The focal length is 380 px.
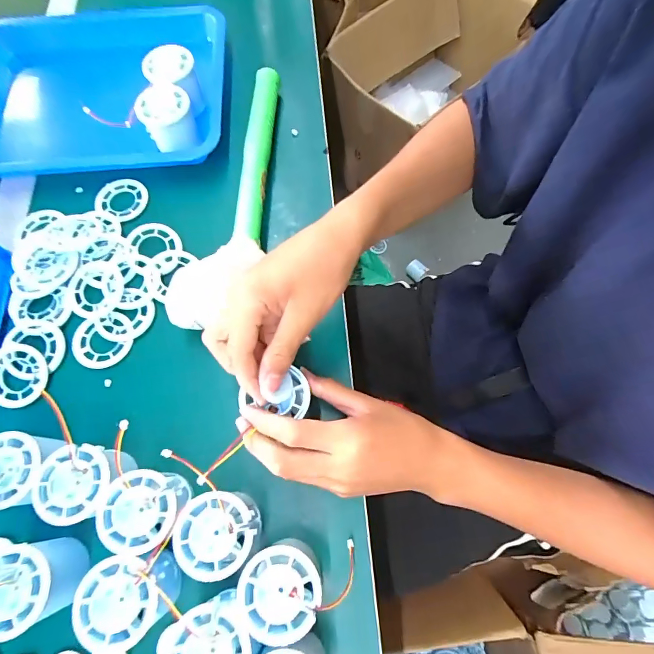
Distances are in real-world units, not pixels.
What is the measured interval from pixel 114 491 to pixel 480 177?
15.64 inches

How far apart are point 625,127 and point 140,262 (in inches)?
15.96

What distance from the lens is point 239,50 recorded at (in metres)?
0.590

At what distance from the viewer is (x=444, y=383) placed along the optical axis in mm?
498

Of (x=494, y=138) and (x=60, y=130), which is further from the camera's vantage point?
(x=60, y=130)

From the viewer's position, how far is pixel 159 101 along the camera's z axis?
15.94 inches

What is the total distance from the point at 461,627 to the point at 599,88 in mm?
668

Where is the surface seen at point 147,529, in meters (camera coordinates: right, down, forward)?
(-0.128, 0.145, 0.272)

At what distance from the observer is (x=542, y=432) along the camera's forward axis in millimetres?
411

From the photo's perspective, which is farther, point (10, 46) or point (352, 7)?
point (352, 7)

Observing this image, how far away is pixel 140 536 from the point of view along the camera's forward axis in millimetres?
270

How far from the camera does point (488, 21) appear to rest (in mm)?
1118

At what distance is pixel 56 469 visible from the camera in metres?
0.287

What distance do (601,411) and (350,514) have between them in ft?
0.742

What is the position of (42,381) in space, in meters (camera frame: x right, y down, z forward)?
(-0.266, 0.051, 0.357)

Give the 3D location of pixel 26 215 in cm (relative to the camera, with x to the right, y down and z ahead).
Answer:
(-33.3, -12.4, 42.2)

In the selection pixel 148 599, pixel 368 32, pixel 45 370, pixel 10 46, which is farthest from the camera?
pixel 368 32

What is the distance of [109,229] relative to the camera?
409 mm

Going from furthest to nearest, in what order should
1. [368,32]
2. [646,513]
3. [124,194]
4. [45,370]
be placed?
[368,32]
[124,194]
[45,370]
[646,513]

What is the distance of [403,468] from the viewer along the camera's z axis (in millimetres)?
286

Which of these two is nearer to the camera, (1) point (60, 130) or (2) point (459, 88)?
(1) point (60, 130)

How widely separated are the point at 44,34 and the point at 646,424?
794mm

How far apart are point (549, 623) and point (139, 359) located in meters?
0.670
